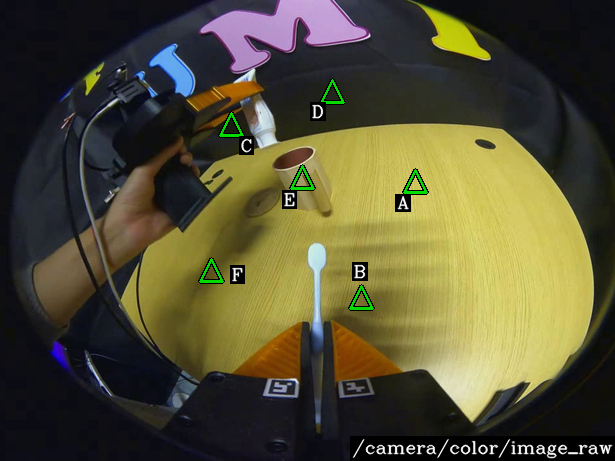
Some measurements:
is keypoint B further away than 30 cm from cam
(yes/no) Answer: No
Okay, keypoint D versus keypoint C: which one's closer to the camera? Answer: It looks like keypoint D is nearer.
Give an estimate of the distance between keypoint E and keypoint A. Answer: Best guess: 19.9 cm.
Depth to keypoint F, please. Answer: Roughly 36.2 cm from the viewpoint.
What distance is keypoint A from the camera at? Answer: It's roughly 32.0 cm from the lens.
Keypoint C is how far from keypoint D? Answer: Around 35.3 cm, point to point.
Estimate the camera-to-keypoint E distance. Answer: Maybe 31.4 cm.
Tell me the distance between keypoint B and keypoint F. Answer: ~28.4 cm
